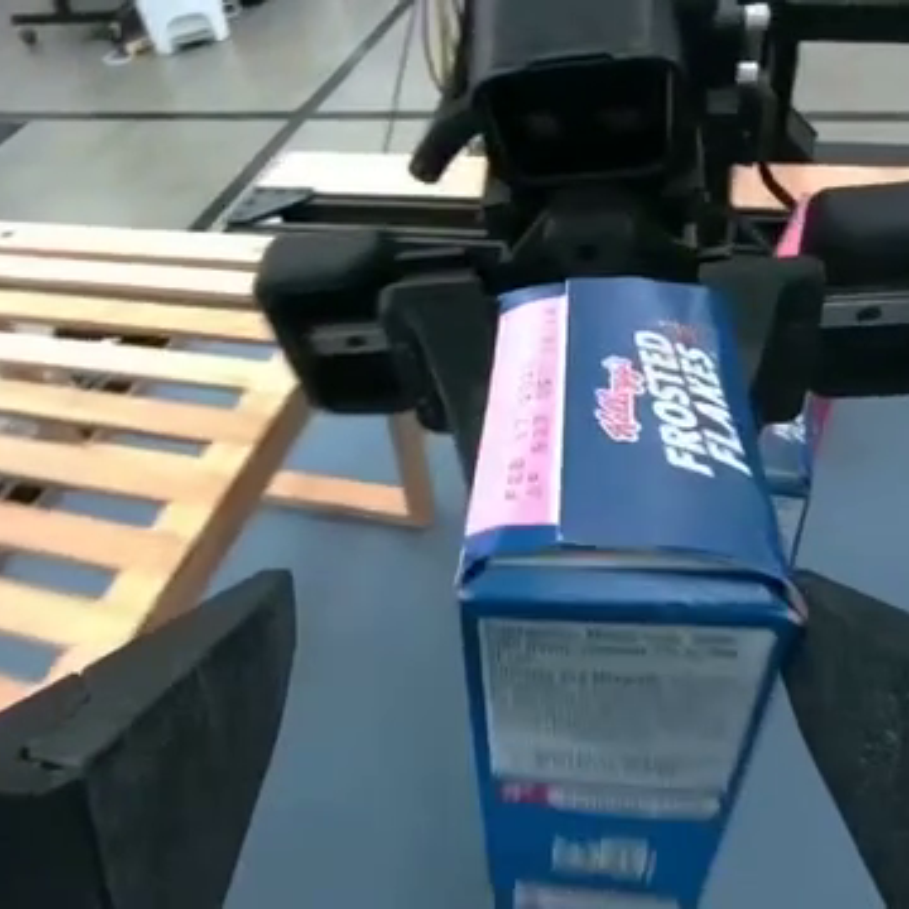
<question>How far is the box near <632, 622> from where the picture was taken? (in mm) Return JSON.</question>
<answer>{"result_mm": 102}</answer>
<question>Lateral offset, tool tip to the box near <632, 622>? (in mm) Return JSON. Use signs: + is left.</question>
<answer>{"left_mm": -11}</answer>
